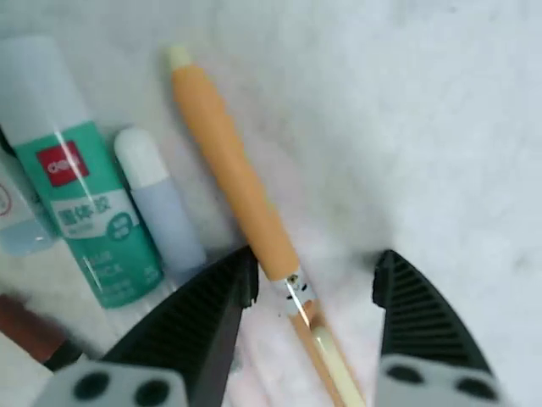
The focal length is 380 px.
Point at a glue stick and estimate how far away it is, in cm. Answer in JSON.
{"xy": [84, 204], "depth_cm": 10.4}
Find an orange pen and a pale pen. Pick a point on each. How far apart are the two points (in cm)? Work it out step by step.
Orange pen: at (228, 170), depth ≈ 11.0 cm
Pale pen: at (161, 198), depth ≈ 11.2 cm
Gap in the image plane ≈ 2.2 cm
Depth gap = 11.2 - 11.0 = 0.2 cm
Total distance = √(gap in the image plane² + depth gap²) = √(2.2² + 0.2²) = 2.2 cm
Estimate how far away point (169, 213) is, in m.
0.114
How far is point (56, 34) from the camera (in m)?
0.102
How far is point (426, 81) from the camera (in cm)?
10.4
